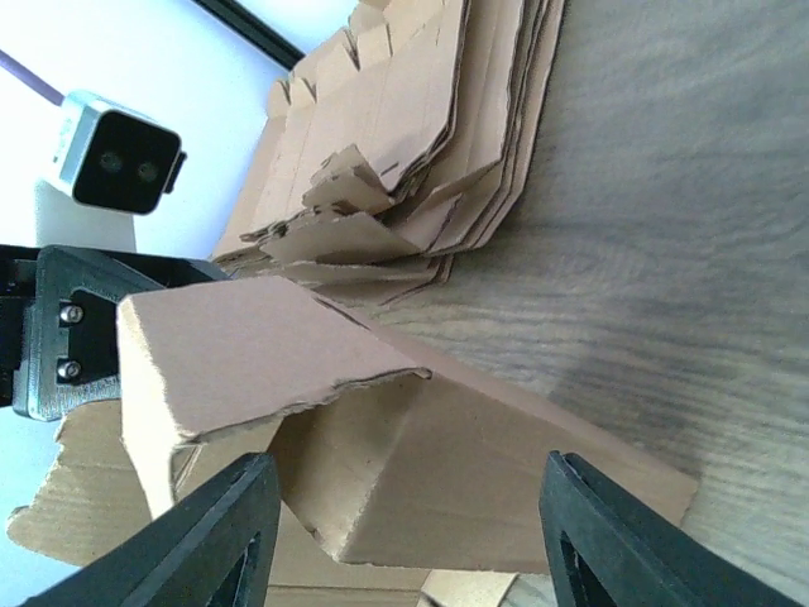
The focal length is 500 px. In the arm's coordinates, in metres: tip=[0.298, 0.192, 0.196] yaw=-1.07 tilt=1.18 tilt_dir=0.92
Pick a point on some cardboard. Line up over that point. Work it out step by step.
Cardboard: pixel (431, 448)
Spot straight below the gripper: (721, 556)
Error right in the image ≈ -0.009 m
Error up in the image ≈ 0.012 m
Image right, in the arm's axes = (cos(yaw), sin(yaw)) = (cos(-1.07), sin(-1.07)) = (0.480, -0.877)
Image up, in the arm's axes = (-sin(yaw), cos(yaw)) = (0.877, 0.480)
Move = error right * image right + error up * image up = -0.009 * (0.480, -0.877) + 0.012 * (0.877, 0.480) = (0.006, 0.014) m
Target = tip + move = (0.298, 0.192) + (0.006, 0.014) = (0.304, 0.206) m
Length of the move = sqrt(0.006^2 + 0.014^2) = 0.015 m
Already lined up (within 0.02 m)? 0.015 < 0.02, so yes
